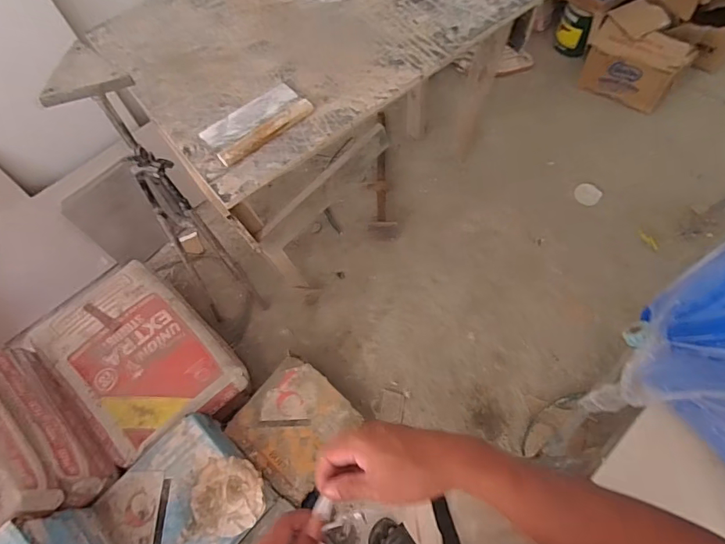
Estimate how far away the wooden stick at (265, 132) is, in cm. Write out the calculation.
Endpoints: (221, 162), (310, 102)
Real span ≈ 20.2 cm
Apparent span = √((310 − 221)² + (162 − 102)²) = 107 px
Focal length ≈ 450 px
Distance from the camera = focal length × real span / apparent span = 450 × 20.2 / 107 = 85.0 cm
